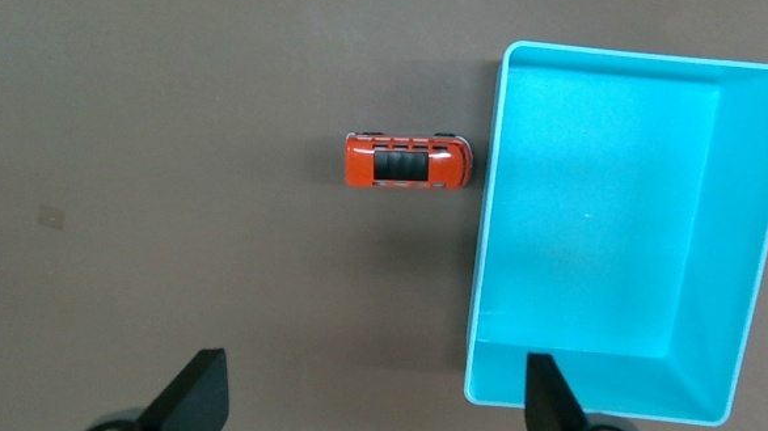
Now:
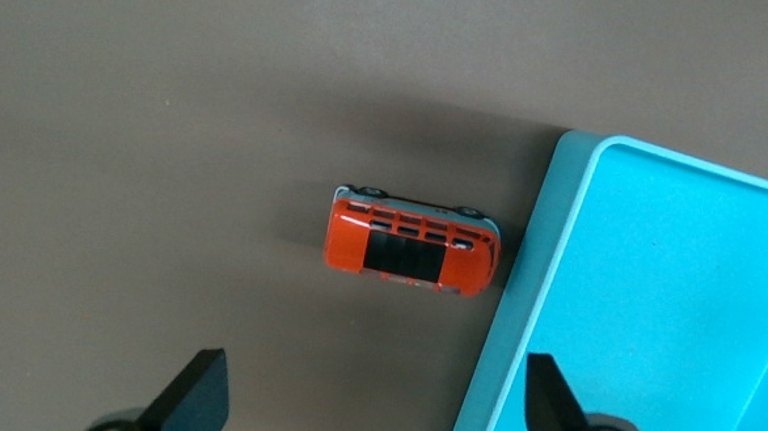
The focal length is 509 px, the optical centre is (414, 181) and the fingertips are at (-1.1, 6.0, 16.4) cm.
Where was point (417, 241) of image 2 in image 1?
[407, 153]
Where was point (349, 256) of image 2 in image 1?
[362, 174]
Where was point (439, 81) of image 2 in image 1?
[405, 45]
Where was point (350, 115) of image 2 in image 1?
[346, 82]
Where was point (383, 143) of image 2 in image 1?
[373, 98]
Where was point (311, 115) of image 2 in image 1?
[319, 88]
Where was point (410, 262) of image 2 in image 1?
[406, 170]
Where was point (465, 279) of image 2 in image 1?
[448, 175]
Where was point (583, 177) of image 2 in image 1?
[502, 76]
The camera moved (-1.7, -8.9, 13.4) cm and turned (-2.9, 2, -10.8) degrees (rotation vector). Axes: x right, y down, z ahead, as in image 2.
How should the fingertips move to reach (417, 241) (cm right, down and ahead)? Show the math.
Match in image 1: (407, 153)
Lens distortion: small
With the camera's turn undone = (407, 153) rotated by (2.9, -2, 10.8) degrees = (397, 125)
Disparity in y = 125 - 241 = -116 px
Pixels from centre = 125 - 181 = -56 px
Depth = (focal length × move down - pixels from centre × move ahead) / disparity = (509 × (-8.9) - (-56) × 13.4) / (-116) = (-4530.1 - (-750.4)) / (-116) = -3779.7 / (-116) = 32.6 cm
Right of the camera = (x - centre x) × depth / focal length = (417 - 414) × 32.6 / 509 = 0.2 cm
Down from the camera = (y - centre y) × depth / focal length = (241 - 181) × 32.6 / 509 = 3.8 cm
From the fingertips = (right, down, depth) - fingertips = (0.2, 3.8, 32.6) - (-1.1, 6.0, 16.4) = (1.3, -2.2, 16.2) cm
If I closed now, would that point be between the fingertips? no
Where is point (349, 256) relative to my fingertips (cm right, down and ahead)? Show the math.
Match in image 1: (362, 174)
Lens distortion: small
With the camera's turn undone = (362, 174) rotated by (2.9, -2, 10.8) degrees = (349, 137)
Disparity in y = 137 - 256 = -119 px
Pixels from centre = 137 - 181 = -44 px
Depth = (focal length × move down - pixels from centre × move ahead) / disparity = (509 × (-8.9) - (-44) × 13.4) / (-119) = (-4530.1 - (-589.6)) / (-119) = -3940.5 / (-119) = 33.1 cm
Right of the camera = (x - centre x) × depth / focal length = (349 - 414) × 33.1 / 509 = -4.2 cm
Down from the camera = (y - centre y) × depth / focal length = (256 - 181) × 33.1 / 509 = 4.9 cm
From the fingertips = (right, down, depth) - fingertips = (-4.2, 4.9, 33.1) - (-1.1, 6.0, 16.4) = (-3.1, -1.1, 16.7) cm
If I closed now, would that point be between the fingertips? no
